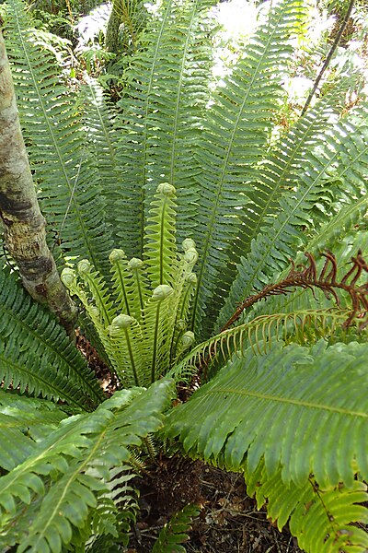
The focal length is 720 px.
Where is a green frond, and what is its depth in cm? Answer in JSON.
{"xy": [266, 336], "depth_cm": 142.6}
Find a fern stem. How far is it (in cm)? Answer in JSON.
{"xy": [155, 343], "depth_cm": 147.8}
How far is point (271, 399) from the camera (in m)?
1.167
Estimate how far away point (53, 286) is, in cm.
155.9
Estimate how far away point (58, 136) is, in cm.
167.2
